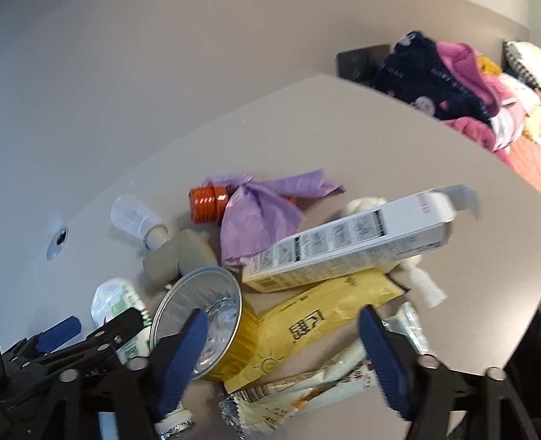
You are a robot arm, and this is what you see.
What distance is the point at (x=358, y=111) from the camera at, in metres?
0.344m
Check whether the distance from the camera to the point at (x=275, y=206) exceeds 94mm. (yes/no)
Yes
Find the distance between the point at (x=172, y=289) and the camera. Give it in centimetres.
17.9cm
